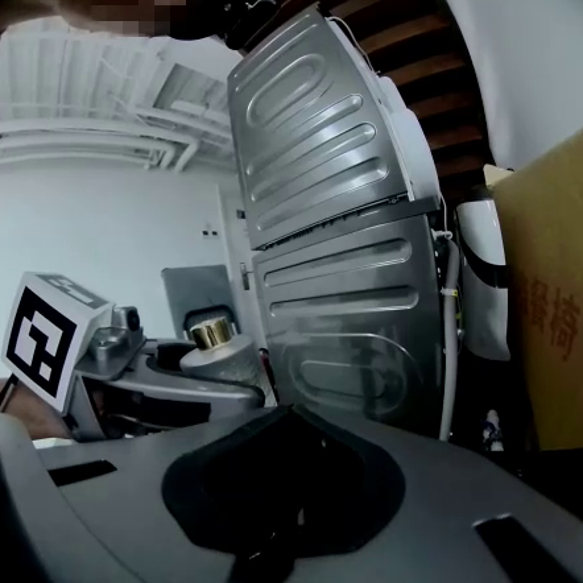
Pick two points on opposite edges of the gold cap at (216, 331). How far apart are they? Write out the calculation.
Physical span ≈ 3.1 cm
Edge pixels: (194, 340), (232, 326)
Apparent span = √((232 − 194)² + (340 − 326)²) = 40 px
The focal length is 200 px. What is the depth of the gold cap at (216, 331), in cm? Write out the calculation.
Depth = focal length × physical span / apparent span = 200 × 3.1 / 40 = 15.5 cm
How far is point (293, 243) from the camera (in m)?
0.498
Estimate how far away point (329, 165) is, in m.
0.392
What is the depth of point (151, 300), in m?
1.541
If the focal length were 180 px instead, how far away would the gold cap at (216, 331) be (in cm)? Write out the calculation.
Depth = focal length × physical span / apparent span = 180 × 3.1 / 40 = 13.9 cm
